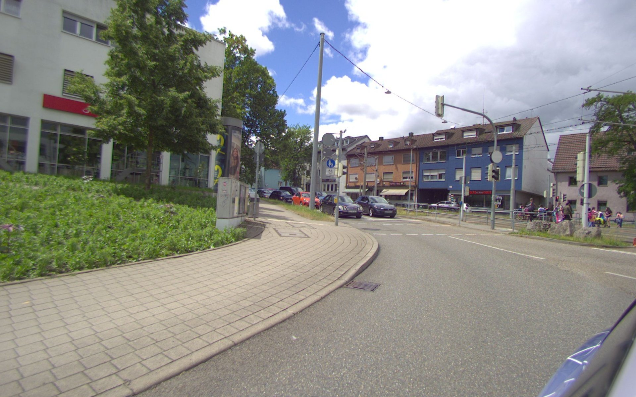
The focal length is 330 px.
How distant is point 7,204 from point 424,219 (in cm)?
1935

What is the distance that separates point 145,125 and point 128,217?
7475 mm

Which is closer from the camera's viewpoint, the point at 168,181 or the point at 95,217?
the point at 95,217

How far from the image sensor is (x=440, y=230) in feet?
47.8

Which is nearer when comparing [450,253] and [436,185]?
[450,253]

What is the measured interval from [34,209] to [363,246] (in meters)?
8.40

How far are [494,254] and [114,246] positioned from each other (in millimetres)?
9041

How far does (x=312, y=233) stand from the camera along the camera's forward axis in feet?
34.1

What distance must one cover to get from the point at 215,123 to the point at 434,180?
4085 centimetres

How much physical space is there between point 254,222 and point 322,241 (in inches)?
127

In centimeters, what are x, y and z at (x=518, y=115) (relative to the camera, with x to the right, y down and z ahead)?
(2930, -1087, 4698)

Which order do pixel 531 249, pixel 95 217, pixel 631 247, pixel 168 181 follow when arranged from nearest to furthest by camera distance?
pixel 95 217 < pixel 531 249 < pixel 631 247 < pixel 168 181

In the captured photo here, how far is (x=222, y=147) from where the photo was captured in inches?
750

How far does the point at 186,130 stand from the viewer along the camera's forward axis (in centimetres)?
1434

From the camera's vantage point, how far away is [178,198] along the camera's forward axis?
14.1 metres

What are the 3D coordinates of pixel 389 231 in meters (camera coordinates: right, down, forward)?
(3.11, 1.47, 13.53)

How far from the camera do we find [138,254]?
20.1ft

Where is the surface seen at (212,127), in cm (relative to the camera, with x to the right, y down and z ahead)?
(-510, -326, 1654)

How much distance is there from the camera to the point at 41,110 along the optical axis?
1973 cm

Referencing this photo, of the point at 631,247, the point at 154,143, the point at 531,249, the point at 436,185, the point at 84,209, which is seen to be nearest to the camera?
the point at 84,209

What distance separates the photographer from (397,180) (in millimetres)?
54618

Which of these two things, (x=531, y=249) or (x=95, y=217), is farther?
(x=531, y=249)

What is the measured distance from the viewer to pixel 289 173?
221 feet
